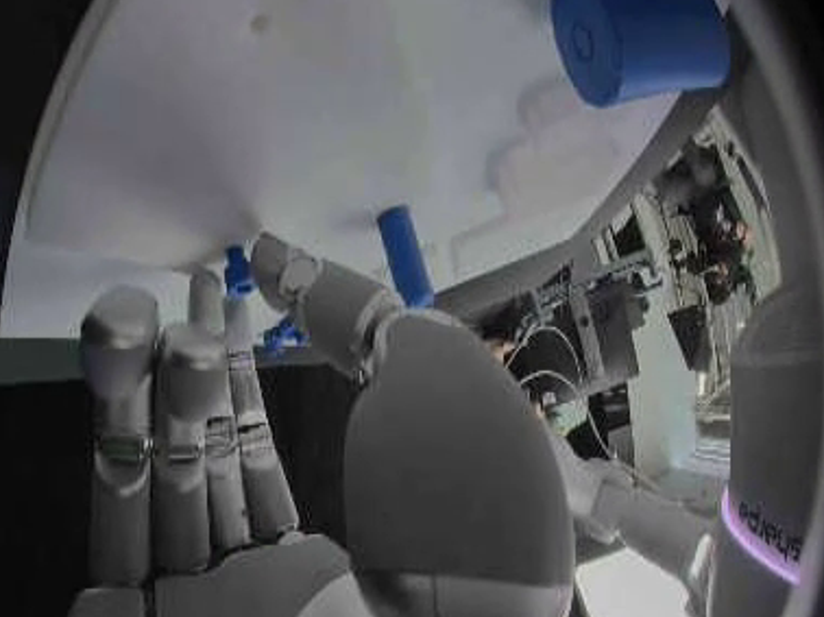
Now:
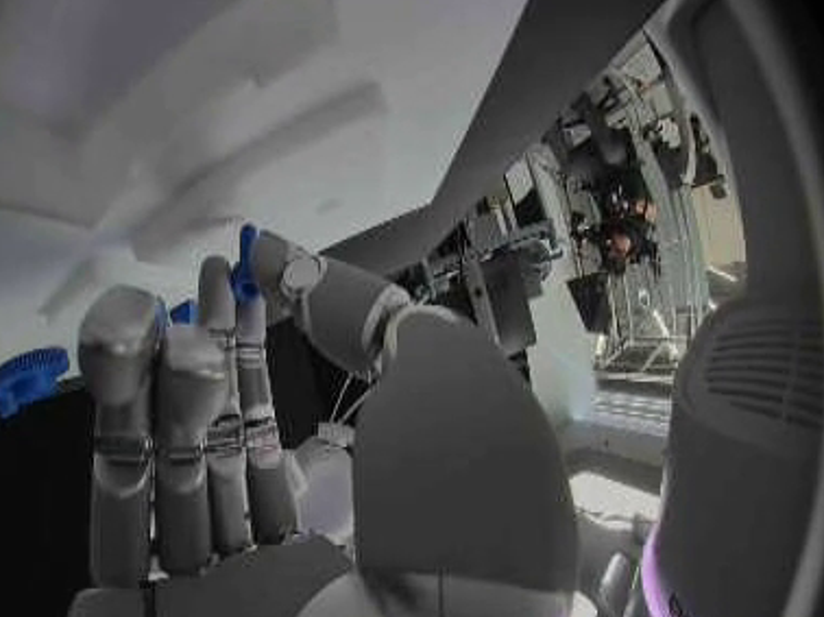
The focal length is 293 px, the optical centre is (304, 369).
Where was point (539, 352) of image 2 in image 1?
[642, 386]
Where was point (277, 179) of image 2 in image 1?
[529, 225]
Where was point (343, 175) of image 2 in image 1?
[548, 224]
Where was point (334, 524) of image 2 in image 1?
hidden
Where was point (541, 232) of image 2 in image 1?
[642, 260]
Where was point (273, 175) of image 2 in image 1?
[529, 223]
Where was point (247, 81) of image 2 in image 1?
[545, 187]
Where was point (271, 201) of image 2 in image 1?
[517, 235]
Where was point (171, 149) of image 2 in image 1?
[509, 205]
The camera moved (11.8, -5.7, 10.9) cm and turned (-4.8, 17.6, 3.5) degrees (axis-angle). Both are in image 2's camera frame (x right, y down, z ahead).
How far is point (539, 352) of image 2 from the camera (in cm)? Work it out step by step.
Match in image 1: (642, 386)
Lens distortion: too large to triangulate
Estimated depth ≈ 267.1 cm
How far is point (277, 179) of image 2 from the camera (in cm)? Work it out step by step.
Match in image 1: (529, 225)
Lens distortion: too large to triangulate
Estimated depth ≈ 10.5 cm
